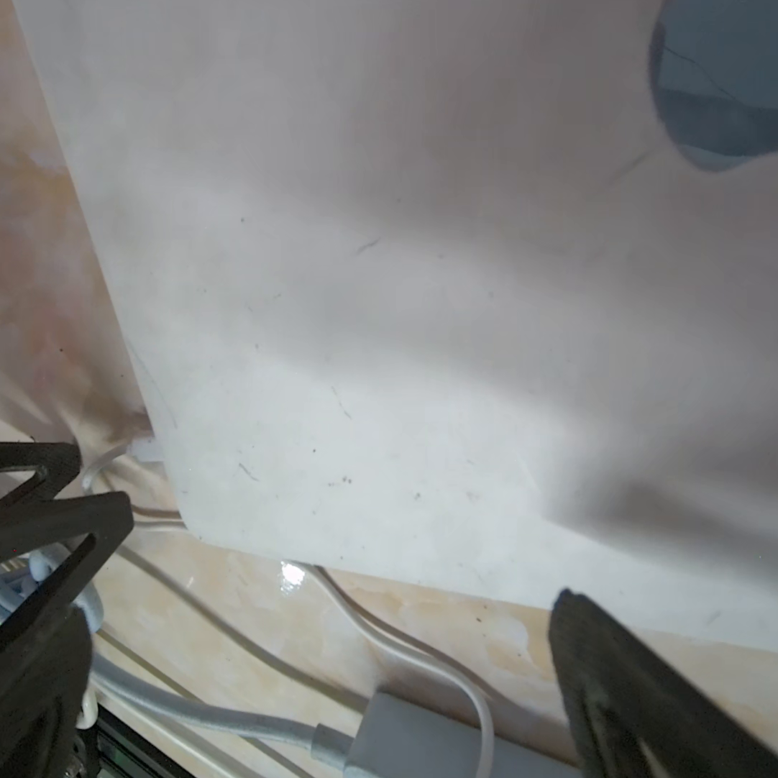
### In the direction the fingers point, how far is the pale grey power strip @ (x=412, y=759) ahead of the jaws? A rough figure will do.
2 cm

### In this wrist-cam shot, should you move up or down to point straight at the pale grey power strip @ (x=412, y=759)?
Down

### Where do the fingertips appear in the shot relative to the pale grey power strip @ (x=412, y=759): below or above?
Above

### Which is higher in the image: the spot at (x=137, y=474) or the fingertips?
The spot at (x=137, y=474)

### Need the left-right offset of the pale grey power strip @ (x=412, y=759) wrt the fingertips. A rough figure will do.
3 cm to the right

